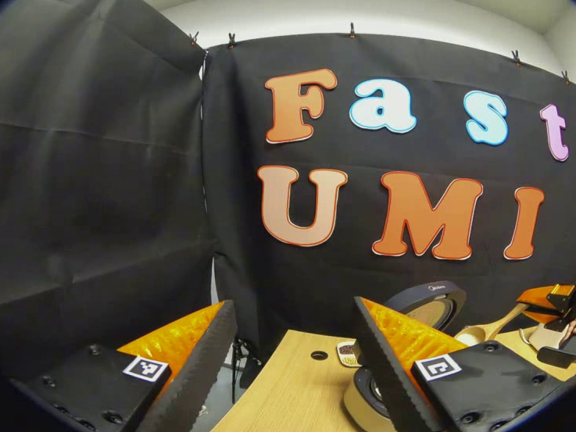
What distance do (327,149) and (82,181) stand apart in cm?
75.6

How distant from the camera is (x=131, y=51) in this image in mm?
491

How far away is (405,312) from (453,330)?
0.674 m

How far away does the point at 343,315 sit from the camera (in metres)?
0.883

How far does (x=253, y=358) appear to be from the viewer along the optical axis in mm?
1098

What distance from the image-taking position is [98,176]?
49.2cm

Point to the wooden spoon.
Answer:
[488,327]

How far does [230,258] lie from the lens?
104.6cm

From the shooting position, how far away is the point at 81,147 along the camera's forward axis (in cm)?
42.6

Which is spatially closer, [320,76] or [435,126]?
[435,126]

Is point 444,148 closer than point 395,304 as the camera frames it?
No

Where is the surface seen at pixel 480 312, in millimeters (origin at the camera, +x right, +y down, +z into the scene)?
(750, 450, 698)

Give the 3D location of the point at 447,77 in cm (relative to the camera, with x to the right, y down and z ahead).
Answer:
(60.3, -57.5, 65.6)

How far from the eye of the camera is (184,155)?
85.7 centimetres

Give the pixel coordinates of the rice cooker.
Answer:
[367,401]

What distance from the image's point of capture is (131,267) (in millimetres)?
597

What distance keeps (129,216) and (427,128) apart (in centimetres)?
99.5

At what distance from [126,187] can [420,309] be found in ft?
2.569

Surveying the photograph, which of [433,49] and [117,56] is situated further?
[433,49]
